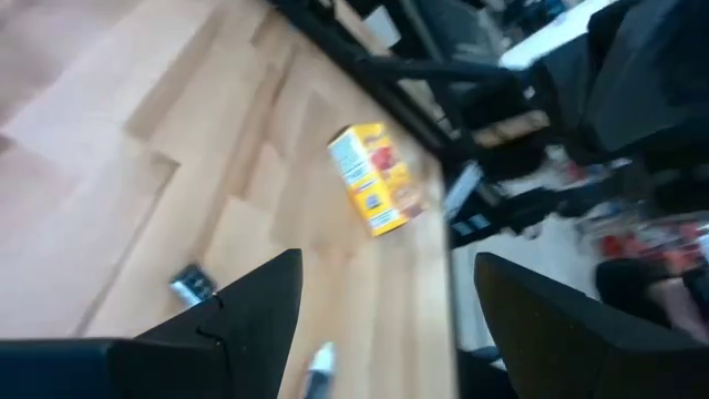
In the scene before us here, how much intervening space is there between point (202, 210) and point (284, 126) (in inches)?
5.44

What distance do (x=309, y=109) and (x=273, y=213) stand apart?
0.505ft

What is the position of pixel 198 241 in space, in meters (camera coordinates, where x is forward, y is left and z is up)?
(0.256, 0.114, -0.028)

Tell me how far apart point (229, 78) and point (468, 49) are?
0.521 metres

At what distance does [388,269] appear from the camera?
1.330 ft

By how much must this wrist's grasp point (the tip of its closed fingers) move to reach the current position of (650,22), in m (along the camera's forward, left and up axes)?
(0.016, -0.094, 0.083)

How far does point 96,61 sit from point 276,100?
160 millimetres

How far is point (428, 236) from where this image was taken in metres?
0.502

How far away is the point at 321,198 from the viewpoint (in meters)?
0.370

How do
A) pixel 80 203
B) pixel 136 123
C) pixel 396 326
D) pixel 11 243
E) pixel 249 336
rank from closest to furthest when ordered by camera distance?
pixel 249 336
pixel 11 243
pixel 80 203
pixel 136 123
pixel 396 326

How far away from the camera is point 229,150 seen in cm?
30.7

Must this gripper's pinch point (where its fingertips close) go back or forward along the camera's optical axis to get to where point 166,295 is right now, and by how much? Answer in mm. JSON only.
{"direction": "forward", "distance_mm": 116}

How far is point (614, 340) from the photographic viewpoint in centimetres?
5.8

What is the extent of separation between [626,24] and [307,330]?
0.275 meters

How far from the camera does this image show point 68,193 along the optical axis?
207 millimetres

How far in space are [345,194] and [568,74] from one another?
10.85 inches

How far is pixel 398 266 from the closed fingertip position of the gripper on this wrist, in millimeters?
321

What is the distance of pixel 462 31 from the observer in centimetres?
71.0

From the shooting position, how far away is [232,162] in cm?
30.4

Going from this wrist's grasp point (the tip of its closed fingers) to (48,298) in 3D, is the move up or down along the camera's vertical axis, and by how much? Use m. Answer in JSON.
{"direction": "down", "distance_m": 0.031}

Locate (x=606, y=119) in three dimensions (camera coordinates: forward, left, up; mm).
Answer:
(117, -82, 28)

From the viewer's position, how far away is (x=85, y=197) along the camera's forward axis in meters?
0.213

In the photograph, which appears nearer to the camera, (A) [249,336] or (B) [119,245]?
(A) [249,336]

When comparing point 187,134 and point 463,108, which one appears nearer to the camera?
point 463,108

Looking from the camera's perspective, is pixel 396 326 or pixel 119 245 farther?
pixel 396 326

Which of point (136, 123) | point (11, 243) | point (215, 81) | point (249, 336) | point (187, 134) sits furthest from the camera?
point (215, 81)

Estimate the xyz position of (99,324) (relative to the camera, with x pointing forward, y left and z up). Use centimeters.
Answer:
(19.5, 14.2, -6.7)
